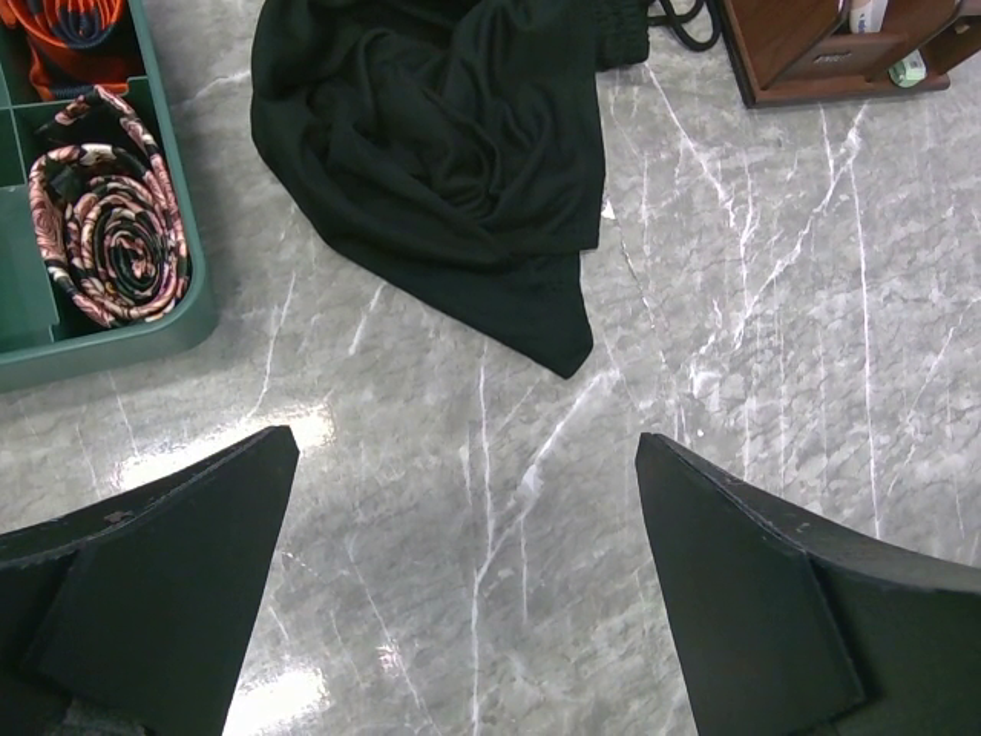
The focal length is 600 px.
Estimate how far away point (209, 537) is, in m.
0.104
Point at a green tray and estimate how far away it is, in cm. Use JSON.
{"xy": [36, 307], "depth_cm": 30.7}
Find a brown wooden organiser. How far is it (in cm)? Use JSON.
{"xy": [794, 52], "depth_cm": 40.0}
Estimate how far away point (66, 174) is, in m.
0.268
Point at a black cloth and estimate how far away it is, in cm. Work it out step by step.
Pixel: (426, 129)
Opposite edges: (285, 188), (601, 188)
Apparent size = 601 - 285 = 316 px
True size: about 19.0 cm
Depth = focal length * true size / apparent size = 600 * 19.0 / 316 = 36.1 cm
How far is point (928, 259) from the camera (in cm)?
47.1
